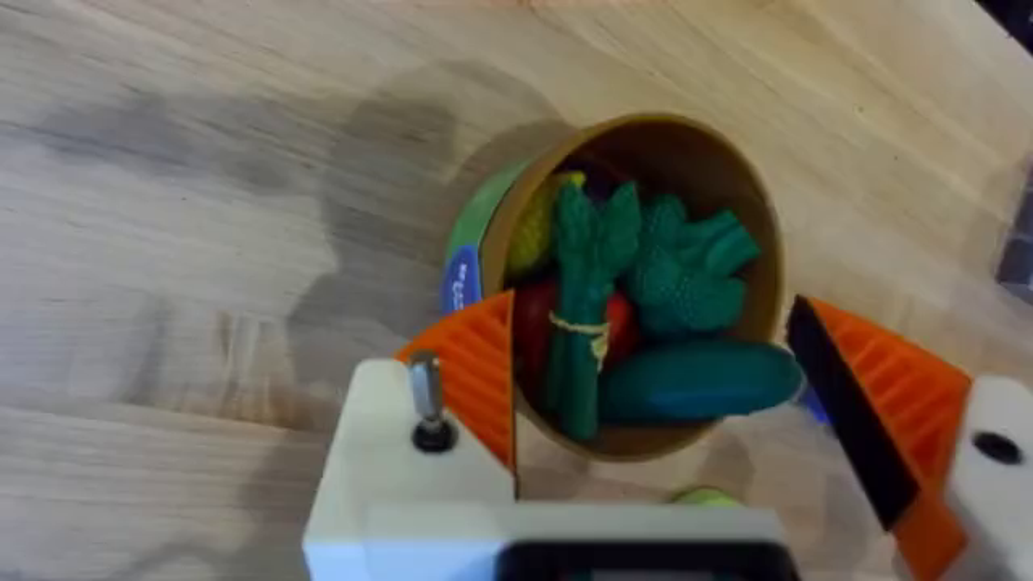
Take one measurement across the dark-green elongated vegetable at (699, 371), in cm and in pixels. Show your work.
True size ≈ 3.1 cm
Endpoints: (698, 342), (703, 418)
Size in the image = √((703 - 698)² + (418 - 342)²) = 76 px
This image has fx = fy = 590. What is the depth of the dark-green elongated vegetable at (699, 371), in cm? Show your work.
Distance from the camera = focal length · true size / size in the image = 590 · 3.1 / 76 = 24.1 cm
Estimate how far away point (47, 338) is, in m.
0.226
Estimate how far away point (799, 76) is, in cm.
37.9
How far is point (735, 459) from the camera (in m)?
0.400
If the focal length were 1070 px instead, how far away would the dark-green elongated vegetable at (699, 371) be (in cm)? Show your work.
Distance from the camera = focal length · true size / size in the image = 1070 · 3.1 / 76 = 43.6 cm
